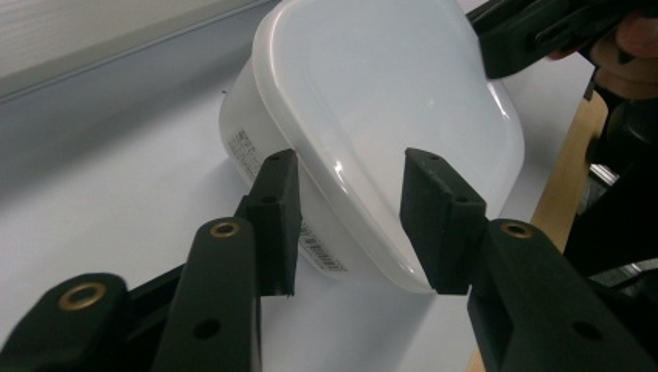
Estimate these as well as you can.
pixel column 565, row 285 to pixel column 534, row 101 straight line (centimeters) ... 31.7
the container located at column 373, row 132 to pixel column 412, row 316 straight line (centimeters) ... 9.9
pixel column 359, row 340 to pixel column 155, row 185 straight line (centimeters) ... 11.9
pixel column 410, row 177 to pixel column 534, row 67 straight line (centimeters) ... 33.8
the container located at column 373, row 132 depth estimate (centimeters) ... 13.1
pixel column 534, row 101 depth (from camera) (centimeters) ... 31.8
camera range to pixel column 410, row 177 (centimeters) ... 10.0
